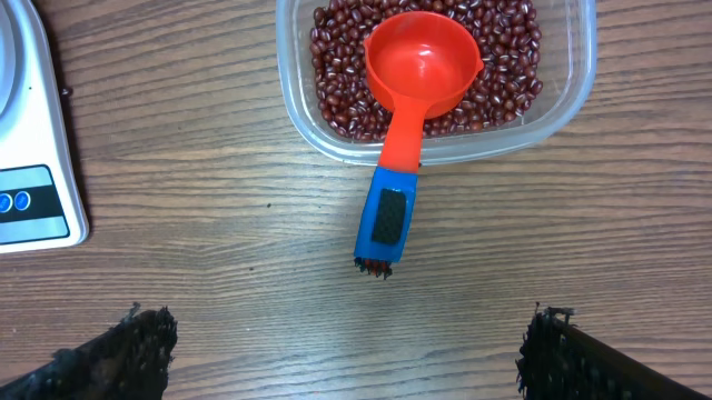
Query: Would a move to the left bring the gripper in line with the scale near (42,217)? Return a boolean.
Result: True
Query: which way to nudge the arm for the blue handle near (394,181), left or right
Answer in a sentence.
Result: Relative to the end effector, the blue handle near (394,181) falls on the right.
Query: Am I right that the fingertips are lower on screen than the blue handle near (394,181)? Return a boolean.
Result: True.
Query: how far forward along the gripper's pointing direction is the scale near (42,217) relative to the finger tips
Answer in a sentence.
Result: Ignoring sideways offset, the scale near (42,217) is ahead of the fingertips along the tool axis by 16.1 centimeters.
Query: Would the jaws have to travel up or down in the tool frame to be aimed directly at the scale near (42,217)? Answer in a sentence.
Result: In the gripper frame, pointing straight at the scale near (42,217) requires the gripper to move down.
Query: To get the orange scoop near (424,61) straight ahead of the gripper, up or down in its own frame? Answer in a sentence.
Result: In gripper coordinates, the vertical direction toward the orange scoop near (424,61) is up.
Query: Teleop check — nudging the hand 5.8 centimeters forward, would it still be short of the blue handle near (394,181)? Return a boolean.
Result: True
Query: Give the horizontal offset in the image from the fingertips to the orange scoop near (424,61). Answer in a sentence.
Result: The TCP must translate sideways to align with the orange scoop near (424,61), by 4.4 centimeters to the right.
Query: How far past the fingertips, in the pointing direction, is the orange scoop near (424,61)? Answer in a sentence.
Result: For the fingertips to be even with the orange scoop near (424,61), the arm must advance 17.0 centimeters.
